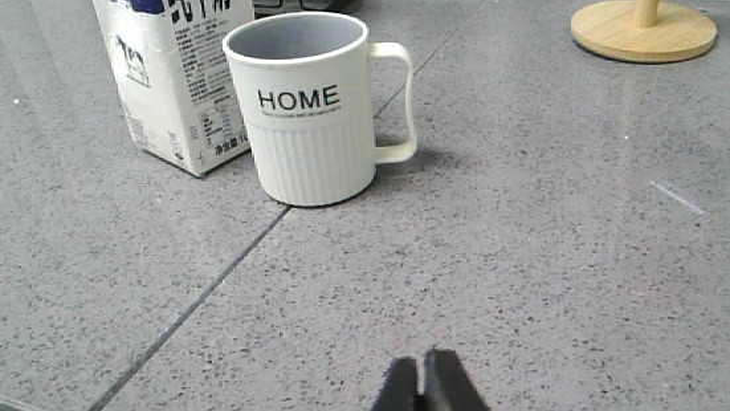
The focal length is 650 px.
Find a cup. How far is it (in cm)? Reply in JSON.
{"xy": [298, 64], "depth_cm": 34.6}
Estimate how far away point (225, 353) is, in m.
0.31
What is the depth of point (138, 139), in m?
0.46
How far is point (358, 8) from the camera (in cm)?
71.4
